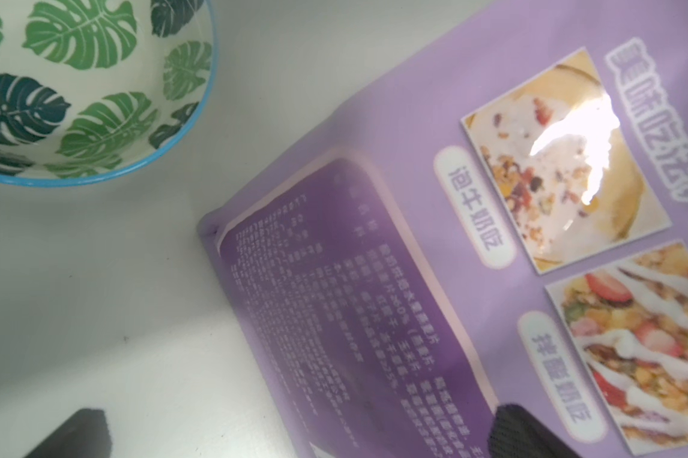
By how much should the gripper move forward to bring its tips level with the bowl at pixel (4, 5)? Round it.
Approximately 13 cm.

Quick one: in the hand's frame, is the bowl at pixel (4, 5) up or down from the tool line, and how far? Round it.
Shift 8 cm up.

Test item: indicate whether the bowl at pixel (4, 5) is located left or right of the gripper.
I'd say left.

